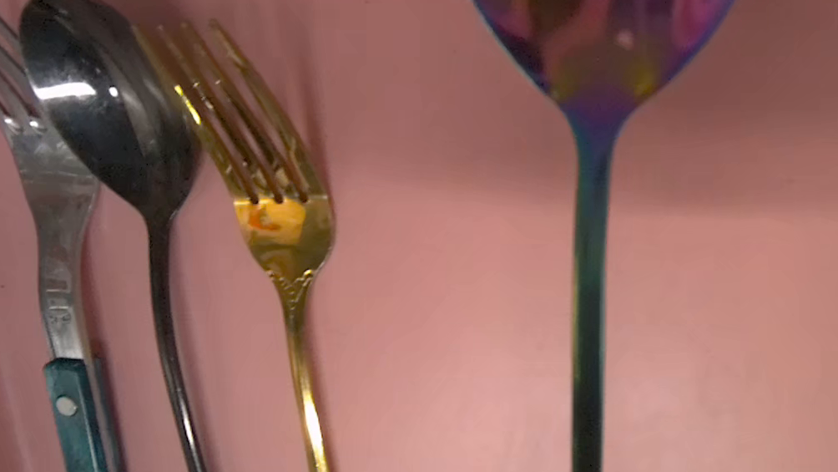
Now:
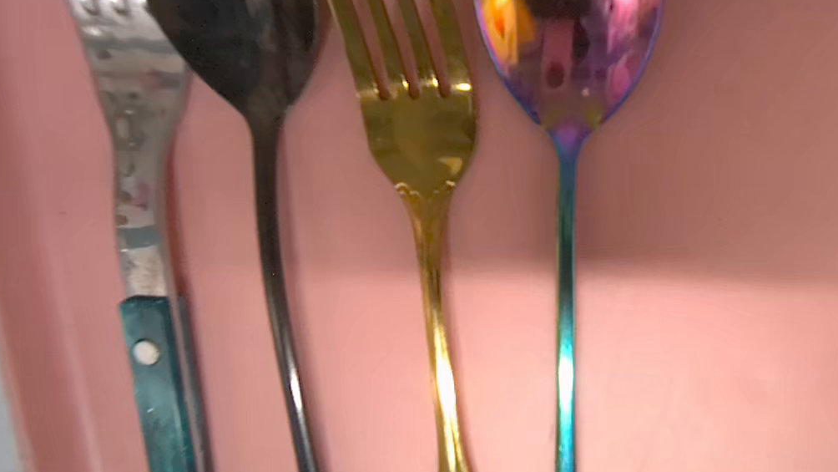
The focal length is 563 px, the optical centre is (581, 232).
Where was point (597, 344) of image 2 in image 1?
[444, 407]
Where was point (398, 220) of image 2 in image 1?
[272, 299]
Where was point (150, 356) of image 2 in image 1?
[69, 408]
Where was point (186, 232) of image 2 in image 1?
[100, 306]
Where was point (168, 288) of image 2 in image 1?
[84, 353]
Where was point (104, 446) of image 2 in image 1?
out of view
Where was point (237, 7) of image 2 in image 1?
[129, 136]
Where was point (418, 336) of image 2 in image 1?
[294, 396]
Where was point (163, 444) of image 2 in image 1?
out of view
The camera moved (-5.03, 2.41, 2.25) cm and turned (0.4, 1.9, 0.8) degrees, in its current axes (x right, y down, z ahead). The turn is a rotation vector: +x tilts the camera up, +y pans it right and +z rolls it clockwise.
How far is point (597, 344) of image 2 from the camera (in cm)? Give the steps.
Match in image 1: (444, 407)
Lens distortion: small, but non-square pixels can throw off triangulation
Depth ≈ 14.4 cm
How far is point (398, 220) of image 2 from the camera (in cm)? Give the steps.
Match in image 1: (272, 299)
Lens distortion: small
Corrected for the turn = (272, 299) rotated by (-0.4, -1.9, -0.8) degrees = (248, 309)
Disparity in x = 248 − 398 = -150 px
Pixels from centre = 248 − 581 = -333 px
Depth = (focal length × move right − pixels from centre × move ahead) ÷ disparity = (563 × (-5.03) − (-333) × 2.25) ÷ (-150) = (-2831.89 − (-749.25)) ÷ (-150) = -2082.64 ÷ (-150) = 13.9 cm
